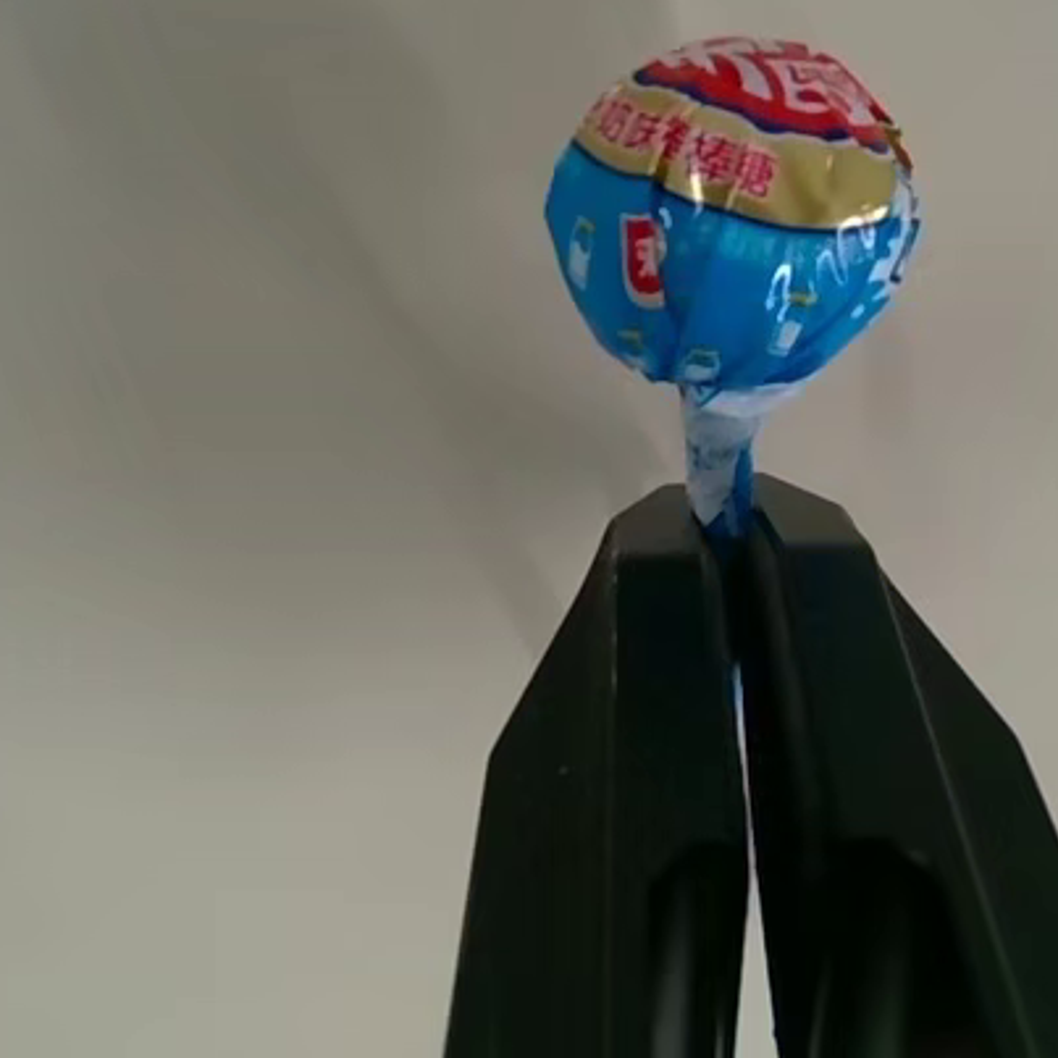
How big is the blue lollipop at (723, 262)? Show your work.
Actual size ≈ 2.8 cm
Opposite edges: (596, 341), (907, 150)
Apparent size = sqrt((907 - 596)^2 + (341 - 150)^2) = 365 px
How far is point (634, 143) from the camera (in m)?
0.07
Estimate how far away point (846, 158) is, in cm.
7.5
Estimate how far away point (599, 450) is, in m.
0.11
